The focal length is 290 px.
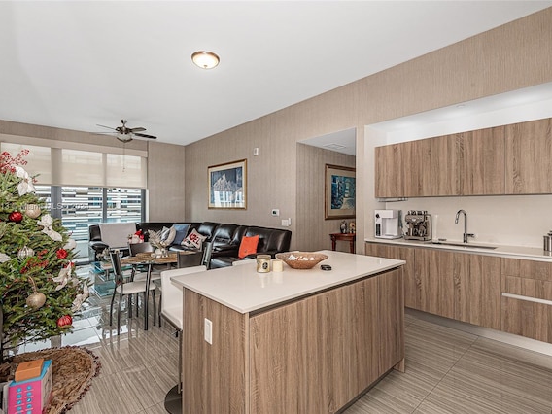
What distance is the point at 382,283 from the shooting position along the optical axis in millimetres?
2164

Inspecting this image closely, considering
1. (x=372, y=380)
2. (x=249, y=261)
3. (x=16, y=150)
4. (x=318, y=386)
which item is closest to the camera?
(x=318, y=386)

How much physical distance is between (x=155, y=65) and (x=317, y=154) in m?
2.89

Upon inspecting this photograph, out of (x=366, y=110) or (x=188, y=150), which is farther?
(x=188, y=150)

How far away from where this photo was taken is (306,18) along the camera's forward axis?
8.53ft

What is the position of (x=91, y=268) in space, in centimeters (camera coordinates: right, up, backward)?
(-390, -130, -612)

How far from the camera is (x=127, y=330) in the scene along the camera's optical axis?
3167mm

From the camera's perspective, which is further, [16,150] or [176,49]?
[16,150]

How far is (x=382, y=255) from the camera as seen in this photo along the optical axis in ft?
11.9

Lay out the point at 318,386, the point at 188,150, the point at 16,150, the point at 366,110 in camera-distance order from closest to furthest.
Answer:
the point at 318,386 → the point at 366,110 → the point at 16,150 → the point at 188,150

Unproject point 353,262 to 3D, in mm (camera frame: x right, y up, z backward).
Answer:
(620, -447, -2316)

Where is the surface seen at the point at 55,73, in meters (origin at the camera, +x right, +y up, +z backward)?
(-2.76, 1.68, -3.63)

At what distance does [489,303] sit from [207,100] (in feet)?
14.7

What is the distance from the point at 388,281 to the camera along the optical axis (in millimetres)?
2228

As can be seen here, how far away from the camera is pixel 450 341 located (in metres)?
2.94

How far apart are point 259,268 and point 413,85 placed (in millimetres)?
2816

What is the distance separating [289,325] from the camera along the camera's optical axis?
1514 millimetres

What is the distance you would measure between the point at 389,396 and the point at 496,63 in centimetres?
308

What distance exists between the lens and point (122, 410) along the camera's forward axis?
6.44 feet

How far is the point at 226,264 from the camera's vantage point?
4.58 metres

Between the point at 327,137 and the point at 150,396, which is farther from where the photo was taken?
the point at 327,137

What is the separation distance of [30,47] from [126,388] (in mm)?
3486

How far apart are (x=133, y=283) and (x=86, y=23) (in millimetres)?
2697
